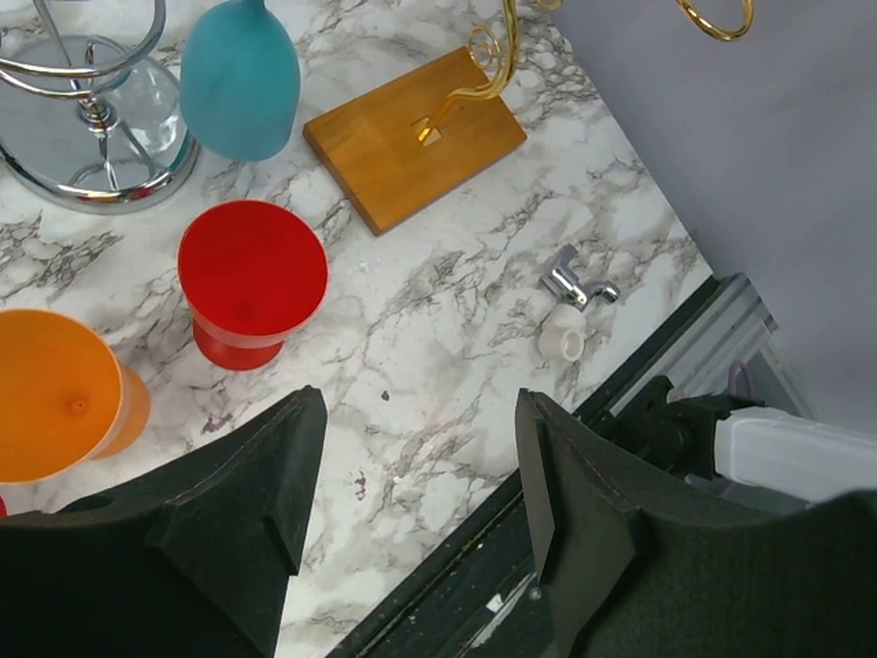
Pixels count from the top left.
Would the orange cup seen at <74, 407> survive a crop that discards everything to the right of the gripper?
Answer:
yes
If a robot wrongly reported which side of the orange cup seen at <74, 407> the red cup seen at <251, 261> is on, what did it report, left or right?
Answer:
left
Which of left or right would make the claim 'the red cup seen at <251, 261> isn't on the gripper's ___' the truth, judging by the camera view?
Answer:
right
